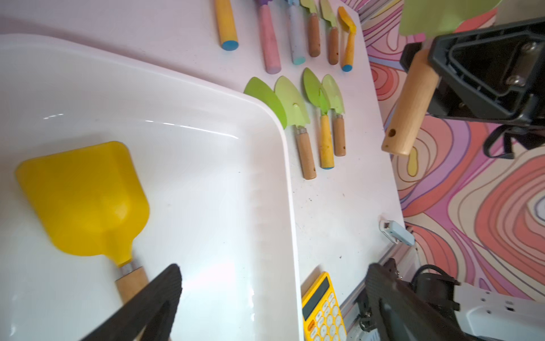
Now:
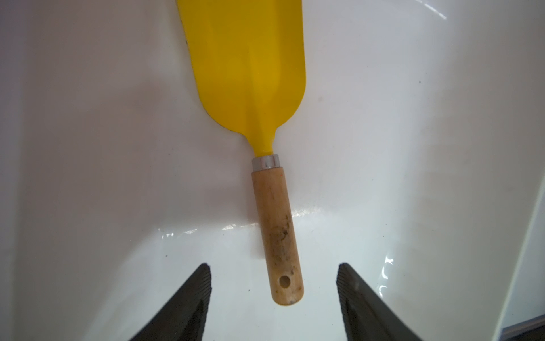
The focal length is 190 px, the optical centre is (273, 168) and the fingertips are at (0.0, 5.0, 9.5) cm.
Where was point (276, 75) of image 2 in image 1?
[127, 202]
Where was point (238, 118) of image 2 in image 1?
[97, 244]
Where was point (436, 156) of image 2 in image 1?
[259, 213]
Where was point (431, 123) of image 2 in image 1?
[252, 194]
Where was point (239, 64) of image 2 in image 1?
[92, 206]
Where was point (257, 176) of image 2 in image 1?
[119, 282]
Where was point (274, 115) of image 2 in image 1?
[129, 231]
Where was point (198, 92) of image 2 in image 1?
[53, 241]
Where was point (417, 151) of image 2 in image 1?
[249, 212]
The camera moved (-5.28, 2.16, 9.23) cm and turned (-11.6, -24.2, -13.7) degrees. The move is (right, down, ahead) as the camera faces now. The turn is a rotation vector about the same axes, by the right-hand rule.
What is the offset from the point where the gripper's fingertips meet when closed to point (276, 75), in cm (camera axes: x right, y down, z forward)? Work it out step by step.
Same point in image 1: (127, 202)
Lens distortion: small, but non-square pixels can throw off triangulation
Estimated depth ~ 11.4 cm
Right of the camera ~ 0.2 cm
Down from the camera ~ -5.2 cm
From the fingertips = (right, down, depth) - fingertips = (0.2, -5.2, 11.4) - (0.0, 5.0, 9.5) = (0.2, -10.2, 1.9) cm
Between the fingers? no
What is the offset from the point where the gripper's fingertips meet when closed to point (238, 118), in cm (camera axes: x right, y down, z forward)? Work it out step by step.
Same point in image 1: (97, 244)
Lens distortion: small, but non-square pixels can throw off triangulation
Estimated depth ~ 12.0 cm
Right of the camera ~ -2.2 cm
Down from the camera ~ -2.9 cm
From the fingertips = (right, down, depth) - fingertips = (-2.2, -2.9, 12.0) - (0.0, 5.0, 9.5) = (-2.2, -7.9, 2.5) cm
Between the fingers? no
